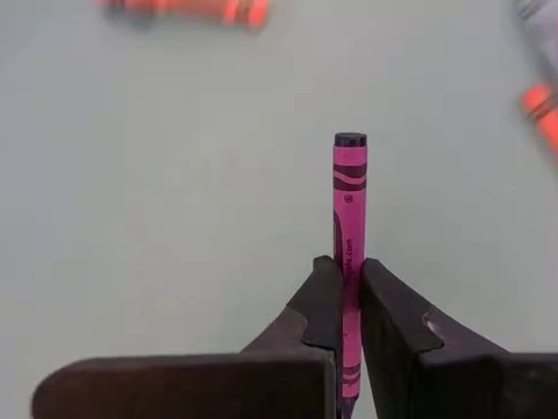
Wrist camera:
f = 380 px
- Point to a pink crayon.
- x=349, y=199
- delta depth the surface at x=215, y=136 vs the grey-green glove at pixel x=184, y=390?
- I don't see the grey-green glove anywhere in the frame.
